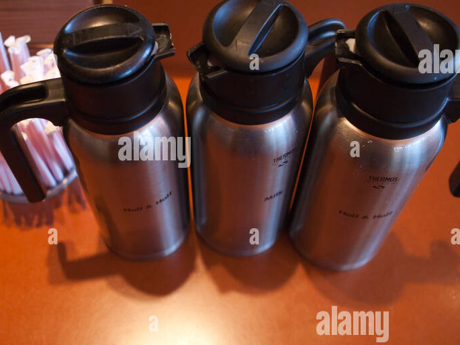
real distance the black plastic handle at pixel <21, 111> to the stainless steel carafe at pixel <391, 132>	30.3 cm
